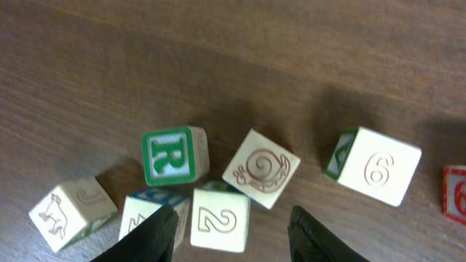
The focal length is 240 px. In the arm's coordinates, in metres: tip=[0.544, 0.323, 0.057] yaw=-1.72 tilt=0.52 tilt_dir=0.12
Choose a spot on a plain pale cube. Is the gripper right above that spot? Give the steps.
Plain pale cube: pixel (220, 207)
Where the gripper would land: (239, 201)
Gap right in the image ~ -0.010 m
Gap up in the image ~ -0.003 m
Image right, in the arm's axes = (cos(yaw), sin(yaw)) = (cos(-1.72), sin(-1.72)) = (-0.149, -0.989)
Image up, in the arm's axes = (-sin(yaw), cos(yaw)) = (0.989, -0.149)
Move = gap right * image right + gap up * image up = -0.010 * (-0.149, -0.989) + (-0.003) * (0.989, -0.149) = (-0.001, 0.010) m
New position = tip + move = (0.544, 0.323) + (-0.001, 0.010) = (0.543, 0.333) m
Length of the move = sqrt((-0.001)**2 + 0.010**2) = 0.010 m
Lined up (within 0.02 m)? 0.010 < 0.02, so yes
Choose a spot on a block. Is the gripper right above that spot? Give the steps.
Block: pixel (374, 160)
Where the gripper would land: (239, 201)
Gap right in the image ~ 0.066 m
Gap up in the image ~ 0.022 m
Image right, in the arm's axes = (cos(yaw), sin(yaw)) = (cos(-1.72), sin(-1.72)) = (-0.149, -0.989)
Image up, in the arm's axes = (-sin(yaw), cos(yaw)) = (0.989, -0.149)
Move = gap right * image right + gap up * image up = 0.066 * (-0.149, -0.989) + 0.022 * (0.989, -0.149) = (0.012, -0.069) m
New position = tip + move = (0.544, 0.323) + (0.012, -0.069) = (0.556, 0.254) m
Length of the move = sqrt(0.012**2 + (-0.069)**2) = 0.070 m
Lined up (within 0.02 m)? 0.070 >= 0.02, so no
